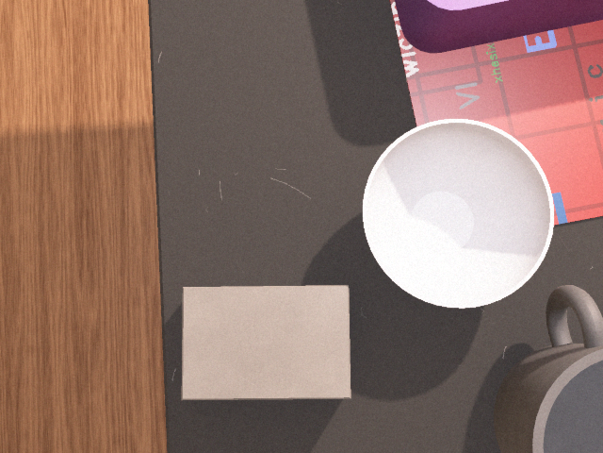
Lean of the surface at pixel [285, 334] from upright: 90°
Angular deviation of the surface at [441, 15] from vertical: 0°
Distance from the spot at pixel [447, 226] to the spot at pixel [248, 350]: 0.125 m
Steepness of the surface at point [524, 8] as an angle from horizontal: 90°
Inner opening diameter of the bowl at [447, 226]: 0.088 m
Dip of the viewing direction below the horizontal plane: 83°
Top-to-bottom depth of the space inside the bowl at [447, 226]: 0.041 m
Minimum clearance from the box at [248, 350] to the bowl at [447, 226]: 0.020 m
